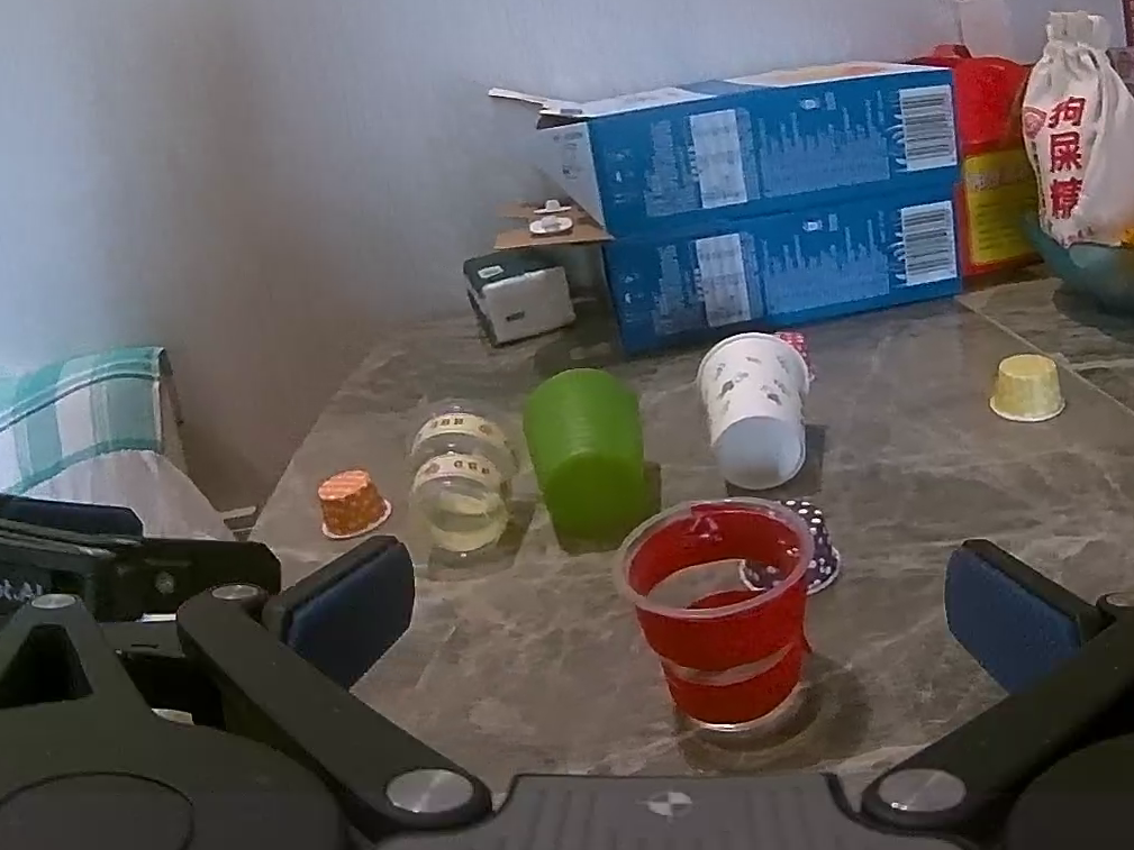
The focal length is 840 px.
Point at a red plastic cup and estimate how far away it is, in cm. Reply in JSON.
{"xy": [732, 645], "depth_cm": 27.5}
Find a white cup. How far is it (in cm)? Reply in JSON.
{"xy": [750, 381], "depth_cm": 46.8}
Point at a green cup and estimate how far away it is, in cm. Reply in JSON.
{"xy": [581, 421], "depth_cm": 44.9}
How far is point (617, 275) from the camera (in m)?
0.667
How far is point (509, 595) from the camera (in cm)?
40.5
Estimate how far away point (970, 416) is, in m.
0.498
